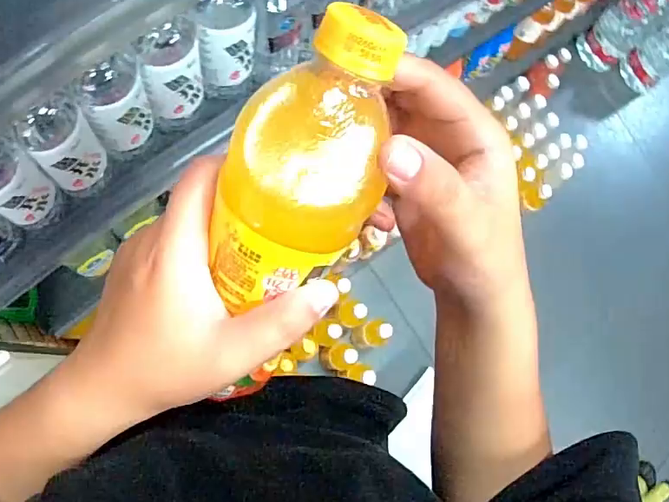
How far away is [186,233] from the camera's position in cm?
22.3

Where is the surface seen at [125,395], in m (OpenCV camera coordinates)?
(-0.095, 0.066, 0.224)

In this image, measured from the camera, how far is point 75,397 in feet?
0.762

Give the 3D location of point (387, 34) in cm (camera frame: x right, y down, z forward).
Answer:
(2.2, -7.3, 17.3)

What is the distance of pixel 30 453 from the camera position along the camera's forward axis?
0.769ft

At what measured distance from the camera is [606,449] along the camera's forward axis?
0.960ft

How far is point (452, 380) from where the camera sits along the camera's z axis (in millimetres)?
304

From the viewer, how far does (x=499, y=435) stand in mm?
292

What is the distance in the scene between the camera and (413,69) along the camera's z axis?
0.700 feet

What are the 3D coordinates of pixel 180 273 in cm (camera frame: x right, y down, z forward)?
(-6.5, 0.9, 22.0)

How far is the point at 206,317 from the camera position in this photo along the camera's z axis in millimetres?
223

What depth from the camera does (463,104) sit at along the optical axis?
8.61 inches
